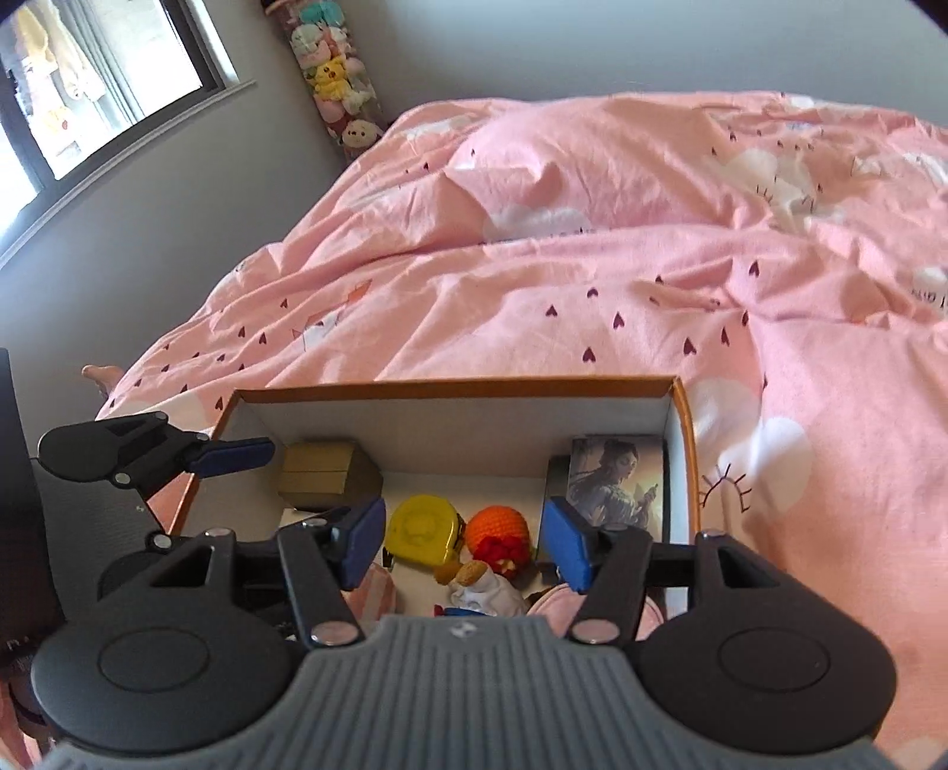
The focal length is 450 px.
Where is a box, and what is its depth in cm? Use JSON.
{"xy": [479, 445], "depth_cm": 29.6}
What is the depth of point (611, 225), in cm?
46.1
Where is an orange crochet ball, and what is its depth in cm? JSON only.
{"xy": [498, 522], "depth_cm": 26.6}
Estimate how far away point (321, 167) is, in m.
1.730
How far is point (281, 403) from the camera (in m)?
0.294
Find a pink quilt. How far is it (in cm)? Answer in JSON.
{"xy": [758, 247], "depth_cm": 31.9}
